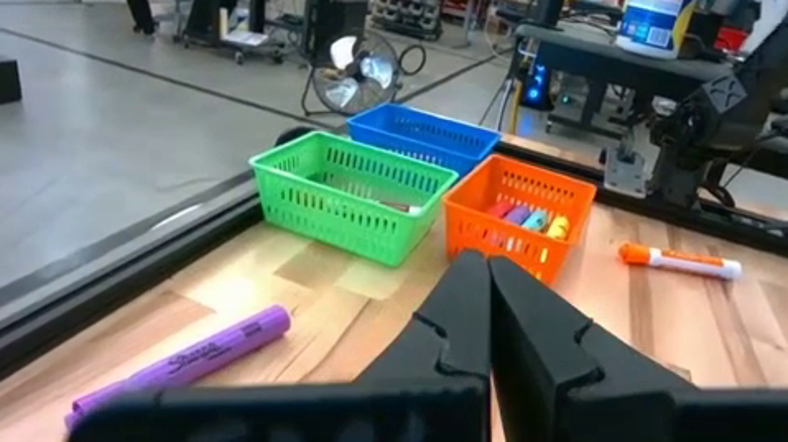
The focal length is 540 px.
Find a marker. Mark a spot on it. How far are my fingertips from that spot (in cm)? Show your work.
Where the fingertips would meet: pixel (493, 277), depth ≈ 11.0 cm
Marker: pixel (639, 255), depth ≈ 50.9 cm
Forward = object depth - fingertip depth = 50.9 - 11.0 = 39.9 cm
Right of the fingertips ≈ 17.7 cm
Down from the fingertips ≈ 4.9 cm
Distance = √(forward² + right² + down²) = √(39.9² + 17.7² + 4.9²) = 43.9 cm
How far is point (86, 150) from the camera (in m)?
2.267
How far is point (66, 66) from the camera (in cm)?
316.9
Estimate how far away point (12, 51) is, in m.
3.163
